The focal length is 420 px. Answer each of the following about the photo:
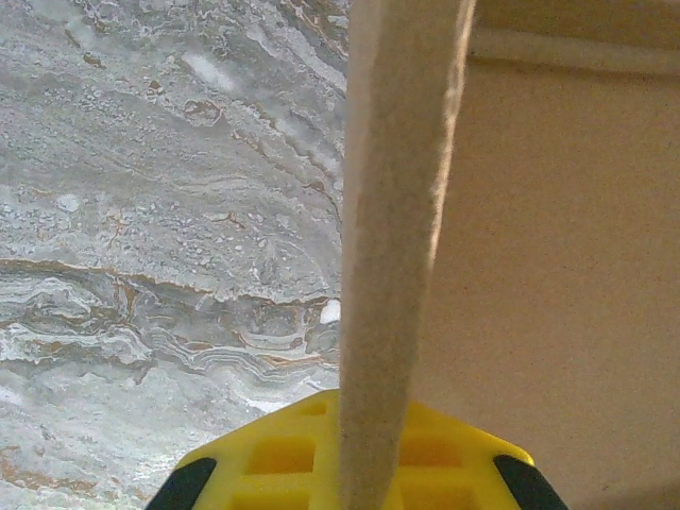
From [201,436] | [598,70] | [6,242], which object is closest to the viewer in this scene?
[598,70]

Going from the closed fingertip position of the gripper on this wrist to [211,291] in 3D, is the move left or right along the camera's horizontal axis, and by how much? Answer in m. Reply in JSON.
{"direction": "left", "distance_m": 0.088}

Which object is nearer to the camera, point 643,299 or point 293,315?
point 643,299

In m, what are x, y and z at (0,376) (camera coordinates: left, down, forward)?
(0.195, 0.069, 0.234)

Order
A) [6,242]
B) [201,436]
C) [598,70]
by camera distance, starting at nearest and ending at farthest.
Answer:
1. [598,70]
2. [6,242]
3. [201,436]

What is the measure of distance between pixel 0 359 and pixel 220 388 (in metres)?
0.124

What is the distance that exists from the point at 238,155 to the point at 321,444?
23.3 centimetres

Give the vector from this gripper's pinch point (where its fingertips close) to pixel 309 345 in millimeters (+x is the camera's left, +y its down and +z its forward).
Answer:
(27, 29, 206)

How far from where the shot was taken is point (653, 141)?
12.9 cm

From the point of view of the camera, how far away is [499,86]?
0.113 m

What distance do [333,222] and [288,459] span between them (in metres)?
0.235

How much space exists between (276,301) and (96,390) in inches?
4.80

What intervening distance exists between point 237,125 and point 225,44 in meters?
0.051

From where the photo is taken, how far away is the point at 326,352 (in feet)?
0.997

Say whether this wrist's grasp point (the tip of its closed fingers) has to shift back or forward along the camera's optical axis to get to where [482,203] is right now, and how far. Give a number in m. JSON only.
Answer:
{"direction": "forward", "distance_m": 0.025}

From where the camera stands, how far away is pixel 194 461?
0.062 metres

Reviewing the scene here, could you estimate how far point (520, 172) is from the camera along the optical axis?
0.392 feet

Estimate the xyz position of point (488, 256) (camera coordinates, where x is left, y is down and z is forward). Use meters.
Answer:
(-0.042, 0.000, 0.121)

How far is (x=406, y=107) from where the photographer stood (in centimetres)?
4.0

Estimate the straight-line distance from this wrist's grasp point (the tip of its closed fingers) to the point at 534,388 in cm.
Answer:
7.6

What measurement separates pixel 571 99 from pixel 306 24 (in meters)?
0.214

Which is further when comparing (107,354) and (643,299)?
(107,354)

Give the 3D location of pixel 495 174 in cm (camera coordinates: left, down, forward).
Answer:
(-4.2, -2.3, 11.7)

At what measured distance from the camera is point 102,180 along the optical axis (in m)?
0.244

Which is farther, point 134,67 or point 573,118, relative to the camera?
point 134,67

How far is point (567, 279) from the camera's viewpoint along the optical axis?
0.131m

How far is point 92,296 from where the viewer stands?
0.810 feet
